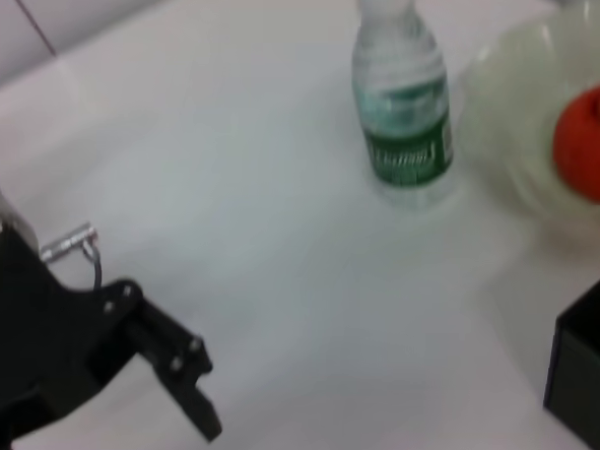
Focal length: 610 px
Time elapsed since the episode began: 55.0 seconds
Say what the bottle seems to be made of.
The bottle seems to be made of clear plastic.
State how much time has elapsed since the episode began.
55.0 seconds have elapsed since the episode began.
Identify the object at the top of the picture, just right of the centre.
It is a water bottle with a green label.
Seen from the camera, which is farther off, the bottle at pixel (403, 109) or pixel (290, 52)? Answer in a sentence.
Between pixel (290, 52) and the bottle at pixel (403, 109), the one that lies farther from the camera is pixel (290, 52).
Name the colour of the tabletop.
The tabletop is white.
